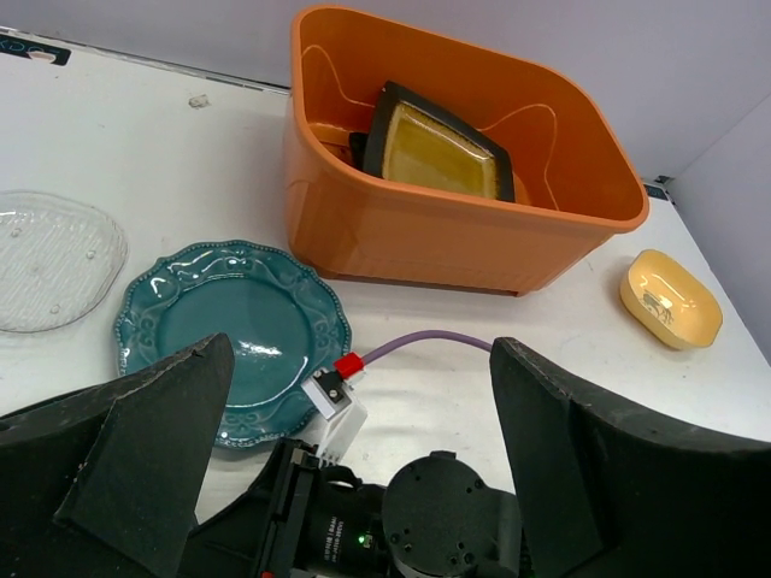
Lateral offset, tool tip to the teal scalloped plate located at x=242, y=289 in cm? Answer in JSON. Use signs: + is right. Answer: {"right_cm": -12.7}
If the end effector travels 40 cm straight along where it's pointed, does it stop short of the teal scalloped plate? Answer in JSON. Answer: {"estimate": false}
